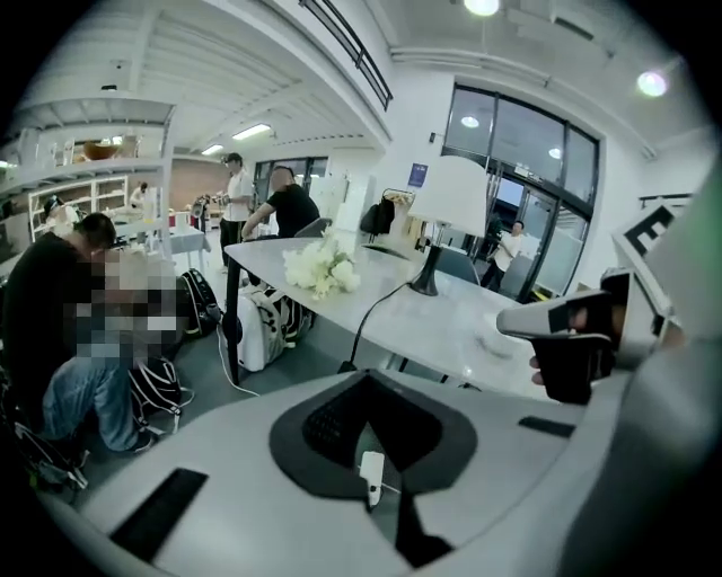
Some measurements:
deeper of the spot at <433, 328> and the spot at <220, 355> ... The spot at <220, 355>.
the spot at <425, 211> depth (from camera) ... 37 cm.
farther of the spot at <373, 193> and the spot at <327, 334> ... The spot at <373, 193>.
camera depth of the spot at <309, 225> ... 125 cm.
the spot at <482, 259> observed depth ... 306 cm.
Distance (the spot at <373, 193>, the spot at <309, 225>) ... 251 cm.
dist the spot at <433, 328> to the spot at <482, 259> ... 361 cm.
